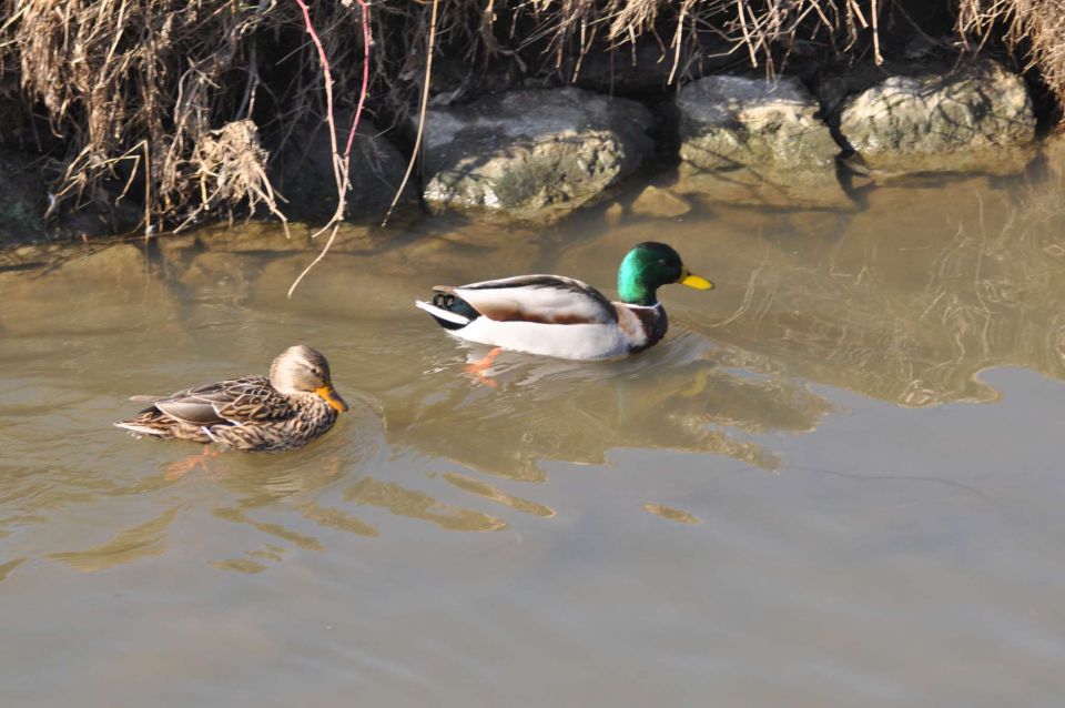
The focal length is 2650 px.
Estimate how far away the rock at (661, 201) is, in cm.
1574.2
